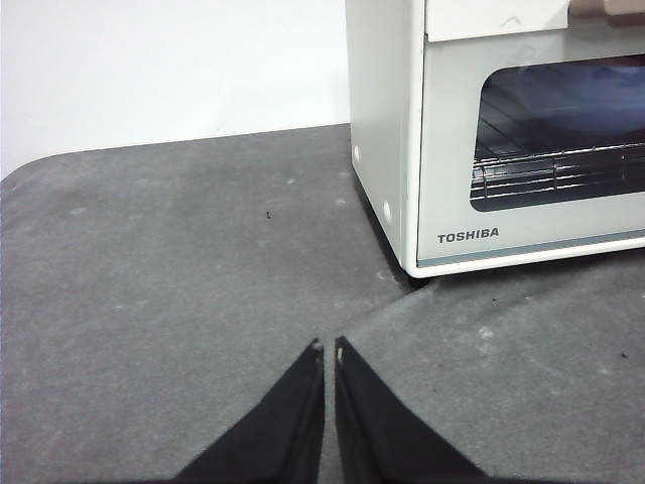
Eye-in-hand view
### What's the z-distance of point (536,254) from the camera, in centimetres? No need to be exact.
It's about 32 cm away.

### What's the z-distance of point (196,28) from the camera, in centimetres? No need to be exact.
It's about 60 cm away.

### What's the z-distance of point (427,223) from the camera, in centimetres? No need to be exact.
It's about 30 cm away.

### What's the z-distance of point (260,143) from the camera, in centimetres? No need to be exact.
It's about 65 cm away.

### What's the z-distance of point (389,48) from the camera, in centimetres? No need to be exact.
It's about 27 cm away.

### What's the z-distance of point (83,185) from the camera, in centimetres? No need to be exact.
It's about 56 cm away.

